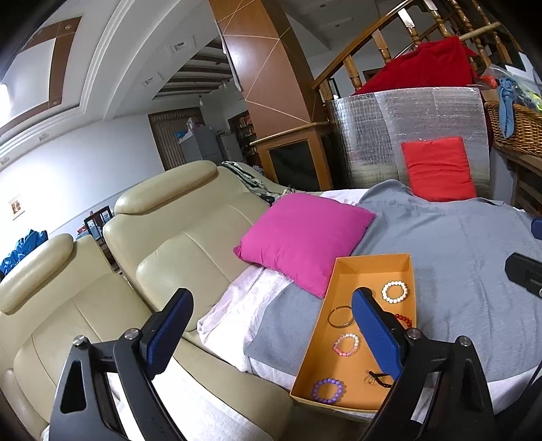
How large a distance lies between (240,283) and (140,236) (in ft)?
1.324

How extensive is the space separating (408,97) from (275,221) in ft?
3.374

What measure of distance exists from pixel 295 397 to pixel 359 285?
321 mm

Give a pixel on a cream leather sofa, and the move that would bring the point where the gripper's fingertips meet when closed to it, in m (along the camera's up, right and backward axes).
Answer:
(162,257), offset (-0.048, -0.360, -0.495)

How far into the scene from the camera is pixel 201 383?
36.0 centimetres

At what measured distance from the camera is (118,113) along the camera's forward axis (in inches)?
108.32

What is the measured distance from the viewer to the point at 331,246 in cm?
56.3

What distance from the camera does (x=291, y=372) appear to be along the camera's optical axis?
1.183 ft

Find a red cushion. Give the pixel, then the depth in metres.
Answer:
(438, 169), 0.782 metres

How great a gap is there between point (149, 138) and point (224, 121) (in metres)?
2.305

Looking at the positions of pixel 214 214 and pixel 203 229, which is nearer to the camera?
pixel 203 229

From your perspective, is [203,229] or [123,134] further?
[123,134]

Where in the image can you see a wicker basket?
(518, 129)

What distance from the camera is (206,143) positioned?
4.113 metres

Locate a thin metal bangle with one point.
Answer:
(340, 316)

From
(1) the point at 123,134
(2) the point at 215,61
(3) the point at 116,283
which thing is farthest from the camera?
(1) the point at 123,134

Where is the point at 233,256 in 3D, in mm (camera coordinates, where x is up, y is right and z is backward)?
(-84, -131, -723)

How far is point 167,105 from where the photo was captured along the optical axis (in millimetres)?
3676

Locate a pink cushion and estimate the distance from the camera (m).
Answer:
[305,237], 0.597 m

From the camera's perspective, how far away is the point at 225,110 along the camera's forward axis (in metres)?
4.781

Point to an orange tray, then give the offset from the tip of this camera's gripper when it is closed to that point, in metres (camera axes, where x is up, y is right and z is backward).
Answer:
(372, 263), offset (-0.042, 0.260, -0.350)

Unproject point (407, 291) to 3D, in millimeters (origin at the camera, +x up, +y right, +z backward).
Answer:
(-137, 318, -395)

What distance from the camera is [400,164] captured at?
40.23 inches
